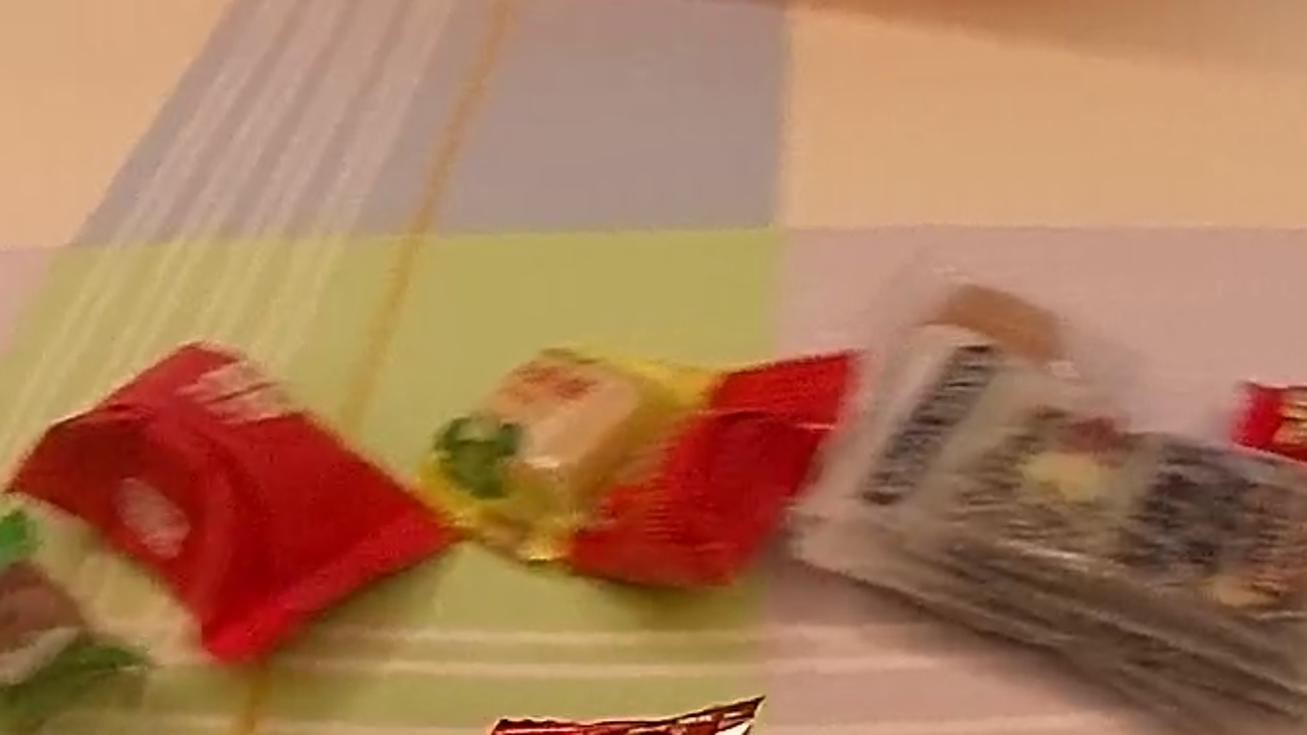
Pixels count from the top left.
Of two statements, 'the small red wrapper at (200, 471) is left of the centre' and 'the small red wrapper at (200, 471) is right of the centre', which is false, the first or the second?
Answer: the second
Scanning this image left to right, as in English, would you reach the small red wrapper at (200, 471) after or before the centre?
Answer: before
